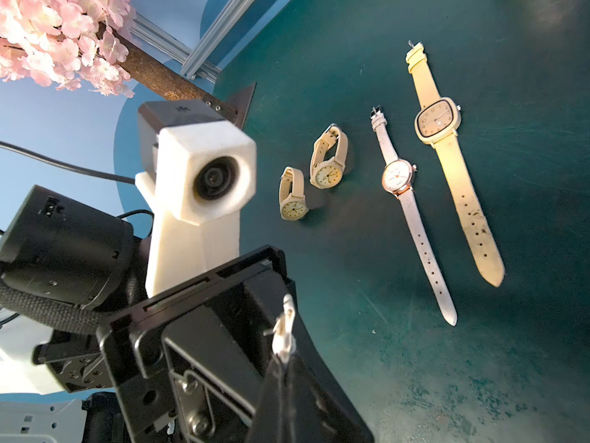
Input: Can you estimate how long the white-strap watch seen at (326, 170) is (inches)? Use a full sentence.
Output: Measured end to end, the white-strap watch seen at (326, 170) is approximately 3.0 in.
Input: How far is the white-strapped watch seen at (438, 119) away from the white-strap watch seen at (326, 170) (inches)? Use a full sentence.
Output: In the real scene, the white-strapped watch seen at (438, 119) and the white-strap watch seen at (326, 170) are separated by 4.5 in, point to point.
